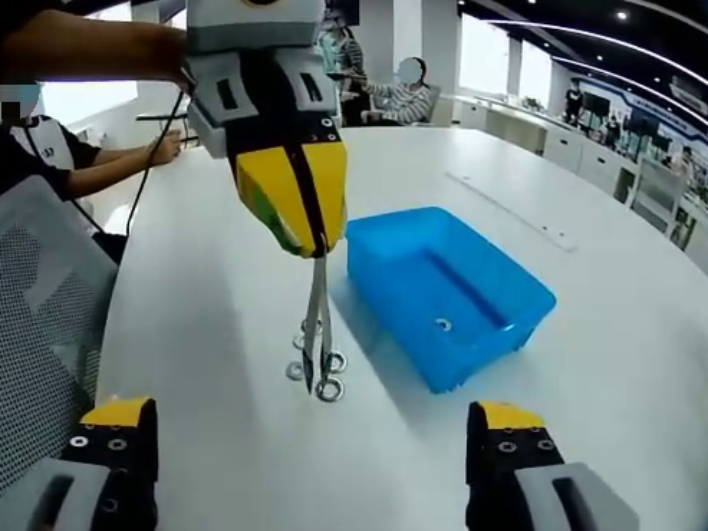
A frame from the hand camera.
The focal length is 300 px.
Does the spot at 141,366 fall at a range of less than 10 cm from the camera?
nope

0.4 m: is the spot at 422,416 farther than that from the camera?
nope

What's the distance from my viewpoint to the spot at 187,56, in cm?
Maybe 11.9 cm.

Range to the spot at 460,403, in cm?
It's about 18.9 cm away.

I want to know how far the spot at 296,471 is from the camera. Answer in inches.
Looks like 5.7 in.

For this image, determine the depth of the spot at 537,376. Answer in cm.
20.6 cm.

